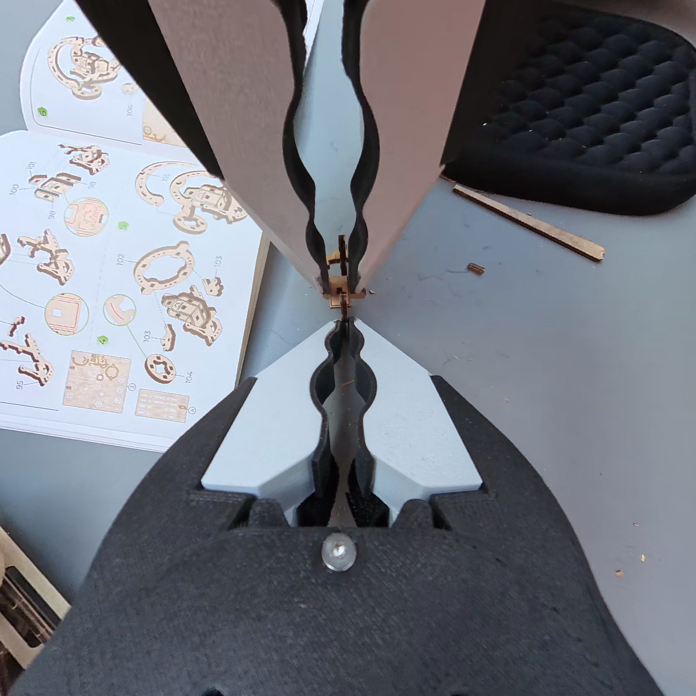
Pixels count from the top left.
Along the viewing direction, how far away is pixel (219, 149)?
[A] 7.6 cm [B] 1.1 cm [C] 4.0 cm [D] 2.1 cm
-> [A]
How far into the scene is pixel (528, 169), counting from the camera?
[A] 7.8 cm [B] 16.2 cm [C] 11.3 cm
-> [B]
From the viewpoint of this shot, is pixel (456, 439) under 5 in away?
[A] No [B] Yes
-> [B]
